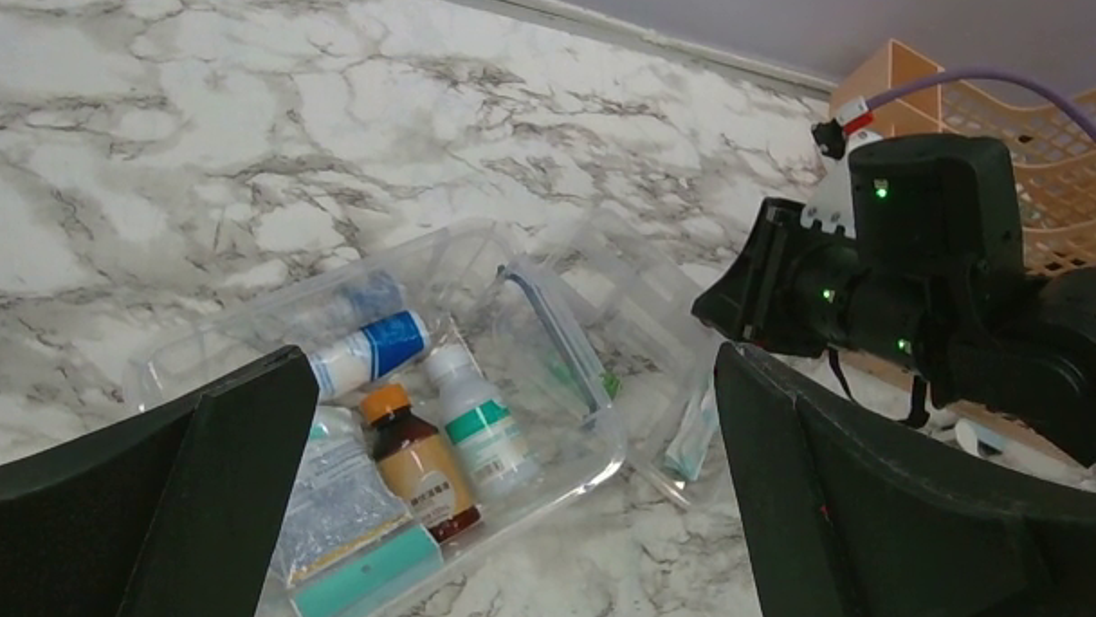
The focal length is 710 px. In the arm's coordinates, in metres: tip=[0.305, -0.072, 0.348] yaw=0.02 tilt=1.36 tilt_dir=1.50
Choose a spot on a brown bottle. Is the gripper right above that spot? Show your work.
Brown bottle: at (410, 451)
Where the gripper would land: (344, 525)
Offset right in the image ≈ 0.034 m
Offset up in the image ≈ 0.043 m
Image right, in the arm's axes = (cos(yaw), sin(yaw)) = (cos(0.02), sin(0.02)) = (1.000, 0.020)
Image up, in the arm's axes = (-sin(yaw), cos(yaw)) = (-0.020, 1.000)
Move = offset right × image right + offset up × image up = 0.034 × (1.000, 0.020) + 0.043 × (-0.020, 1.000) = (0.033, 0.044) m
Target = tip + move = (0.305, -0.072) + (0.033, 0.044) = (0.338, -0.028) m
Length of the move = √(0.033² + 0.044²) = 0.055 m
Lined up (within 0.02 m)? 0.055 ≥ 0.02, so no
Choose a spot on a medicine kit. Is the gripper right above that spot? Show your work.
Medicine kit: at (563, 334)
Where the gripper would land: (344, 525)
Offset right in the image ≈ 0.113 m
Offset up in the image ≈ 0.111 m
Image right, in the arm's axes = (cos(yaw), sin(yaw)) = (cos(0.02), sin(0.02)) = (1.000, 0.020)
Image up, in the arm's axes = (-sin(yaw), cos(yaw)) = (-0.020, 1.000)
Move = offset right × image right + offset up × image up = 0.113 × (1.000, 0.020) + 0.111 × (-0.020, 1.000) = (0.111, 0.113) m
Target = tip + move = (0.305, -0.072) + (0.111, 0.113) = (0.416, 0.041) m
Length of the move = √(0.111² + 0.113²) = 0.158 m
Lined up (within 0.02 m)? 0.158 ≥ 0.02, so no
